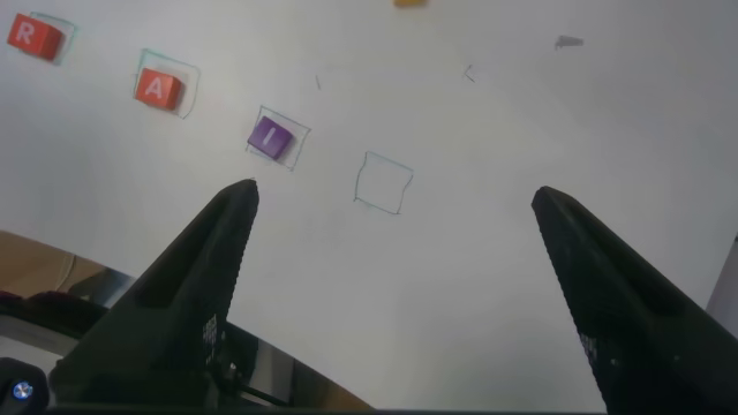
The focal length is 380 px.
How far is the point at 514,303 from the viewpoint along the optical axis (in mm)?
377

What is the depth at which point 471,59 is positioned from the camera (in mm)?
368

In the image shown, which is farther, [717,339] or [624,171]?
[624,171]

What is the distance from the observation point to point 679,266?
38.3 centimetres

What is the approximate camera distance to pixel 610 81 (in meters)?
0.38

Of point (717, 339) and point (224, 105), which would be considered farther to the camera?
point (224, 105)

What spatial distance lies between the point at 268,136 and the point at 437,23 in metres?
0.20

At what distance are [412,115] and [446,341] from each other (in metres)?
0.23

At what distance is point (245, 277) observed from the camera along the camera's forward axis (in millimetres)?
364

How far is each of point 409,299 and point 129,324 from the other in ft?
1.05

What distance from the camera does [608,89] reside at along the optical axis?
37.5cm

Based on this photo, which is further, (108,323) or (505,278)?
(505,278)

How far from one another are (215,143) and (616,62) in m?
0.41

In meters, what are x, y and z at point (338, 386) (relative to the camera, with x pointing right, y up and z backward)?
(-0.028, -0.179, -0.381)

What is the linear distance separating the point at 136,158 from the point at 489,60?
0.36m

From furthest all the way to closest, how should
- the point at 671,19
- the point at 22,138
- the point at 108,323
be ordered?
1. the point at 671,19
2. the point at 22,138
3. the point at 108,323

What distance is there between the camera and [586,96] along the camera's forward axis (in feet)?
1.23

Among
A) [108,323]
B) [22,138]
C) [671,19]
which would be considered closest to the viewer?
[108,323]

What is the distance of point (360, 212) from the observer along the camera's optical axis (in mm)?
368

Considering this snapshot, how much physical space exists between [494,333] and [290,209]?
239 mm

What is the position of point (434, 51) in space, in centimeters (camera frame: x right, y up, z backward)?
(6.7, 15.7, -36.6)

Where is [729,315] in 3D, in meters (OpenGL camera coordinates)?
(0.382, -0.109, -0.390)

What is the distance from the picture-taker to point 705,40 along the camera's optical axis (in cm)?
37.8
